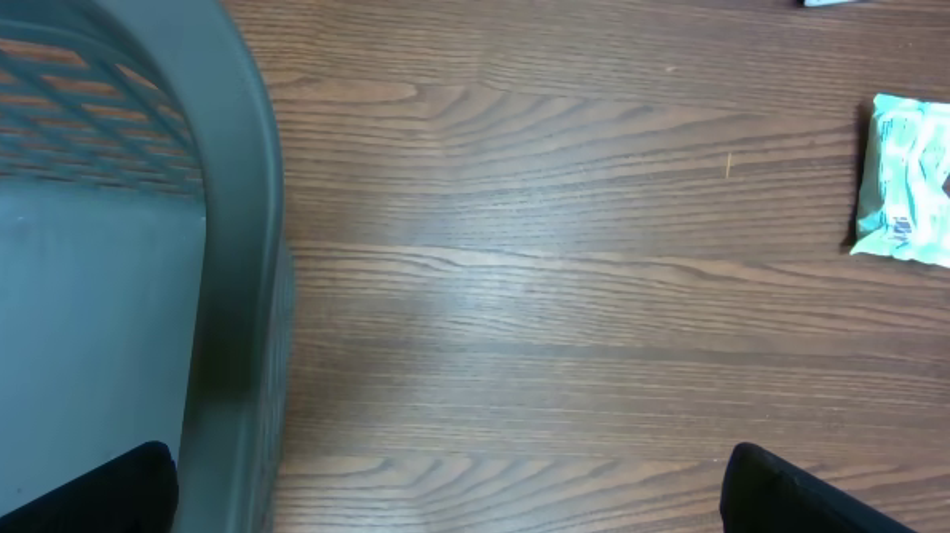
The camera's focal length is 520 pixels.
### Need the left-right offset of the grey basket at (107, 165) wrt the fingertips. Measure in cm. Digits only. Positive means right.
-18.8

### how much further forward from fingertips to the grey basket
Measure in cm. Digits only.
22.1

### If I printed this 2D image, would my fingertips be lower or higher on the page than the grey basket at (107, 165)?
lower

